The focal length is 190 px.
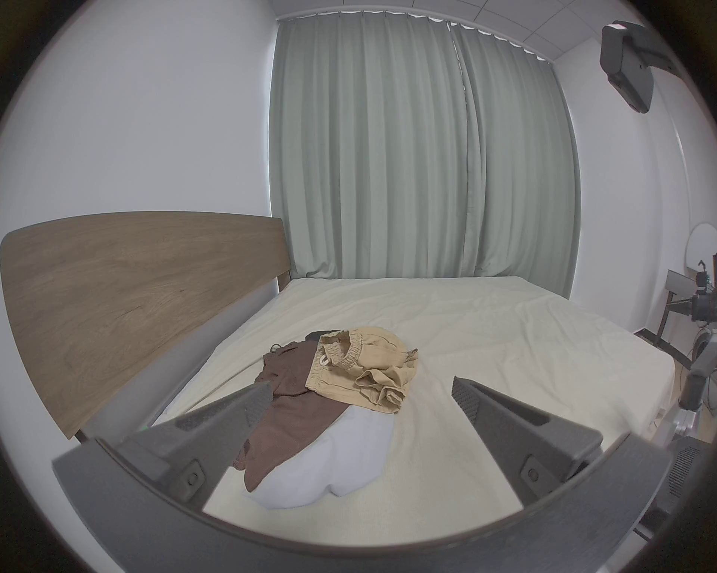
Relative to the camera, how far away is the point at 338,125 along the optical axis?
44.04 inches

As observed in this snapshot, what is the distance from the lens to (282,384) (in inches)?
15.18

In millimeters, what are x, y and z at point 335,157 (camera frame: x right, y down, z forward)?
(-164, -929, 1220)

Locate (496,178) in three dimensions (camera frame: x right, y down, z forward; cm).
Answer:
(109.5, -86.7, 120.1)

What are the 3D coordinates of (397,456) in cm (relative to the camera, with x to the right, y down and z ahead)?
(7.2, 30.9, 28.0)

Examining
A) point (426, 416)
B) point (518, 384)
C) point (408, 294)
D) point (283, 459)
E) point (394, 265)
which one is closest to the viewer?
point (283, 459)

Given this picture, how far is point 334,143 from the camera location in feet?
3.883

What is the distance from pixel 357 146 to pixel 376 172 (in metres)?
0.239

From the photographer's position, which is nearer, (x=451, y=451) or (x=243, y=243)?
(x=451, y=451)

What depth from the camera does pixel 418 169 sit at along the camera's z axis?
1.251 metres

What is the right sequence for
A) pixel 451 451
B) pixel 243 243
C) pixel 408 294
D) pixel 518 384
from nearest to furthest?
pixel 451 451 → pixel 518 384 → pixel 243 243 → pixel 408 294

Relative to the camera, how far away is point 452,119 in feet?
3.611

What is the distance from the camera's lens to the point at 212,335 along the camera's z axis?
63.9 centimetres

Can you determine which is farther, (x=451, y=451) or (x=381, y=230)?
(x=381, y=230)

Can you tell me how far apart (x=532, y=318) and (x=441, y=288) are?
0.577 meters

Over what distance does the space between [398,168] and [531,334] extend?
128.6cm

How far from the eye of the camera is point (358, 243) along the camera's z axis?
1.454m

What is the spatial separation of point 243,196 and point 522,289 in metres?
1.916

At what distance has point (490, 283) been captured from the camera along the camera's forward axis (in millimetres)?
1263

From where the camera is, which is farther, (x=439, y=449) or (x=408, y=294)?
(x=408, y=294)

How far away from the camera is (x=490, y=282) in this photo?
50.38 inches

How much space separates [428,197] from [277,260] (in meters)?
1.161

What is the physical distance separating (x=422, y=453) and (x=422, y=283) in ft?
3.712
